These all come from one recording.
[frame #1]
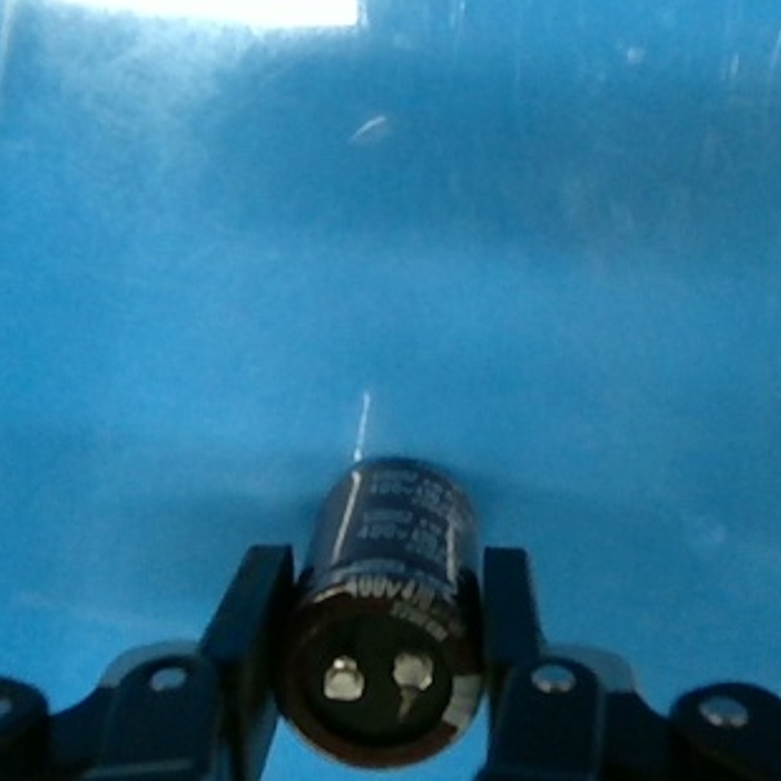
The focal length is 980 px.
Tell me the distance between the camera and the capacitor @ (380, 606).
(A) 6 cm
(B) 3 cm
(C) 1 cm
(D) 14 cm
(D) 14 cm
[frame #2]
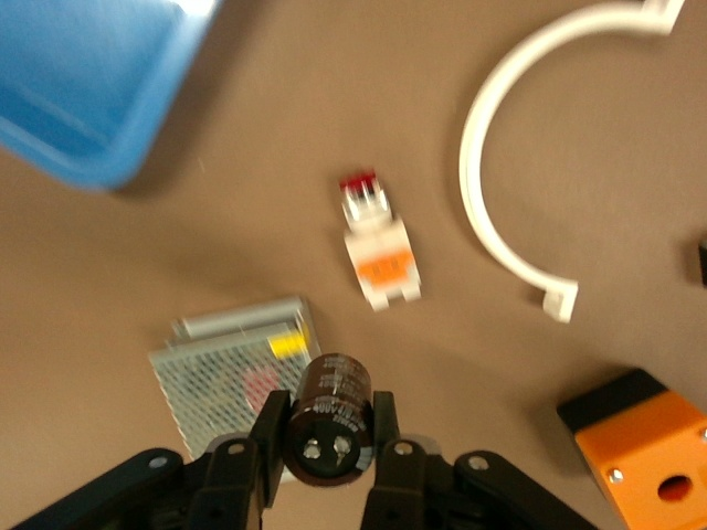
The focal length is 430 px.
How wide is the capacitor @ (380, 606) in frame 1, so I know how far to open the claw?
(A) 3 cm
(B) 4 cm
(A) 3 cm
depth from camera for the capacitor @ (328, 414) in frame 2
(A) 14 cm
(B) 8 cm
(A) 14 cm
